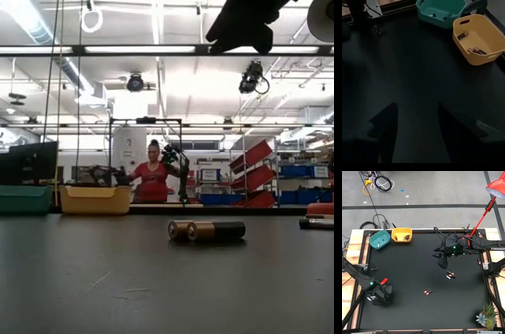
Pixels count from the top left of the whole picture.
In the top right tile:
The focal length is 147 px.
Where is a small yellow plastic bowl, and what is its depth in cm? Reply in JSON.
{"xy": [480, 39], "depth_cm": 46.3}
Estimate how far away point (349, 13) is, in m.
0.61
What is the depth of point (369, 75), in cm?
43.7
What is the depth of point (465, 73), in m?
0.41
